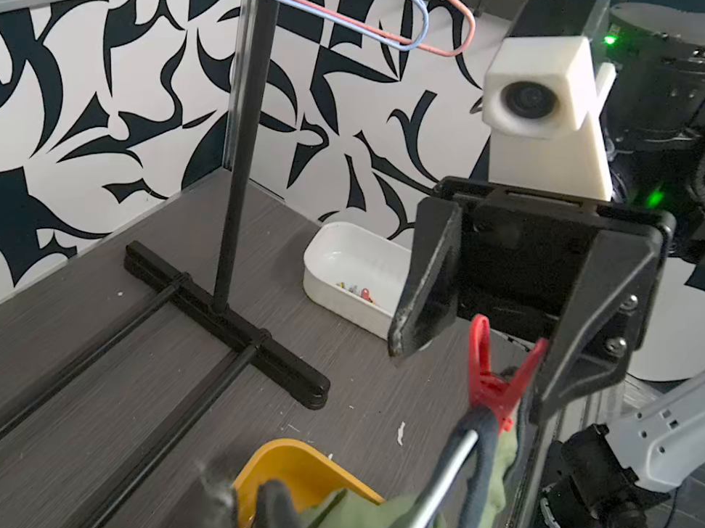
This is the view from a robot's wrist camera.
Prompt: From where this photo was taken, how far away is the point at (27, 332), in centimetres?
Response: 61.5 centimetres.

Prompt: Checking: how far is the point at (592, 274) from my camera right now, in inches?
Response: 8.7 inches.

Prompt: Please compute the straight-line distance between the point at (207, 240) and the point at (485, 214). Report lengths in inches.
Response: 27.2 inches.

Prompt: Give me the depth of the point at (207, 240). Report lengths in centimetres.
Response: 86.5 centimetres.

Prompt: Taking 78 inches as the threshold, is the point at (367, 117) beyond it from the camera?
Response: No.

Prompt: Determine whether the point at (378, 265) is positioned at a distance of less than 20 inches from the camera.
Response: No.

